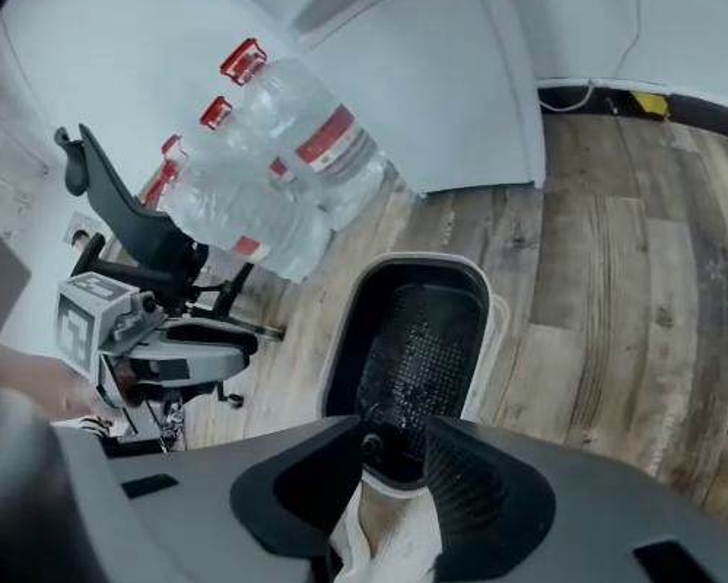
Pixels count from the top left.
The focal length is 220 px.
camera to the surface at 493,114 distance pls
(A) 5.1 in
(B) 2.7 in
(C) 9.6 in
(C)
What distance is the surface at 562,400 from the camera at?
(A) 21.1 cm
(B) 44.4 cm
(A)
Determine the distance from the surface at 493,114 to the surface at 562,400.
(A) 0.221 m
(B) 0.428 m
(B)
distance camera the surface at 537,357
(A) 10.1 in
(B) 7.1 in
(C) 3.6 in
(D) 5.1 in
(A)
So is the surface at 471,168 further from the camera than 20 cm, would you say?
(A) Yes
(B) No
(A)
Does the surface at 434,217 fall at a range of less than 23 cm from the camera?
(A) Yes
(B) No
(B)
